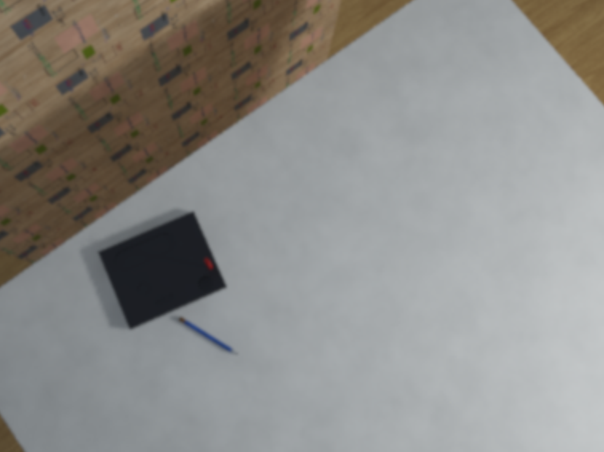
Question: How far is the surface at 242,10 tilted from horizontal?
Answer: Approximately 90°.

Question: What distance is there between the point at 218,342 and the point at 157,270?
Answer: Approximately 139 mm.

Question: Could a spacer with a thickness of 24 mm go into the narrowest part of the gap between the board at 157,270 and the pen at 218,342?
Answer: No.

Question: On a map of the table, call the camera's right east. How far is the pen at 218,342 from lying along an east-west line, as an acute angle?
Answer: Approximately 31°.

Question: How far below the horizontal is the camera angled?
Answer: Approximately 76°.

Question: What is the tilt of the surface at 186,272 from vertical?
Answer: Approximately 90°.

